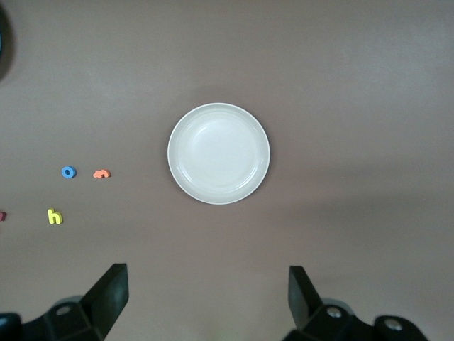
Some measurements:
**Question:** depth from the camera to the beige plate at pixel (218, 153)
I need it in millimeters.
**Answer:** 554 mm

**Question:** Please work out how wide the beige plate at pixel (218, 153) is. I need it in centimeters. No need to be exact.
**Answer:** 20 cm

